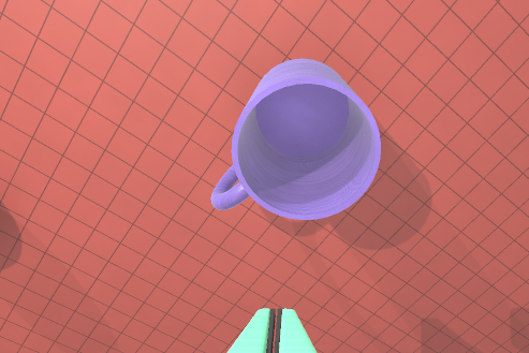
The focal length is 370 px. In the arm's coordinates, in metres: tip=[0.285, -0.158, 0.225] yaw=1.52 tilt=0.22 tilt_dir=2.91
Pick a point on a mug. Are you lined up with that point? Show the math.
Mug: at (302, 145)
Where the gripper would land: (286, 144)
Gap right in the image ≈ 0.012 m
Gap up in the image ≈ -0.001 m
Image right, in the arm's axes = (cos(yaw), sin(yaw)) = (cos(1.52), sin(1.52)) = (0.051, 0.999)
Image up, in the arm's axes = (-sin(yaw), cos(yaw)) = (-0.999, 0.051)
Move = gap right × image right + gap up × image up = 0.012 × (0.051, 0.999) + (-0.001) × (-0.999, 0.051) = (0.002, 0.012) m
New position = tip + move = (0.285, -0.158) + (0.002, 0.012) = (0.287, -0.146) m
Length of the move = √(0.002² + 0.012²) = 0.012 m
Lined up (within 0.02 m)? 0.012 < 0.02, so yes
